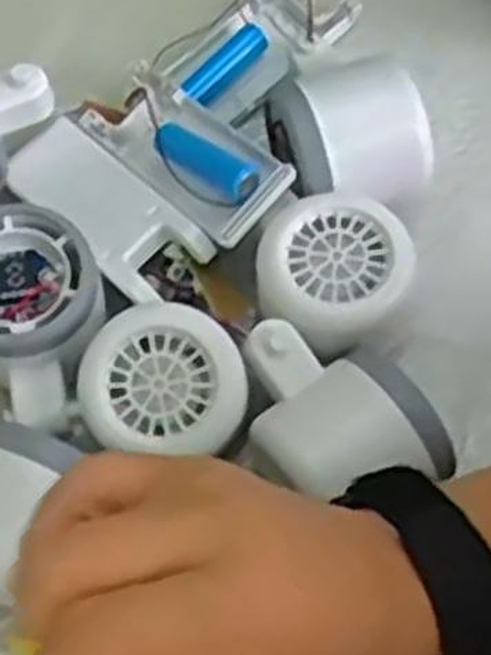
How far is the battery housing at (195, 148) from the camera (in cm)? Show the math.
Edges: (137, 79), (283, 197)
Real size ≈ 7.6 cm
Size in pixels = √((283 - 137)² + (197 - 79)²) = 188 px
Focal length ≈ 1090 px
Distance = focal length × real size / size in pixels = 1090 × 7.6 / 188 = 44.1 cm
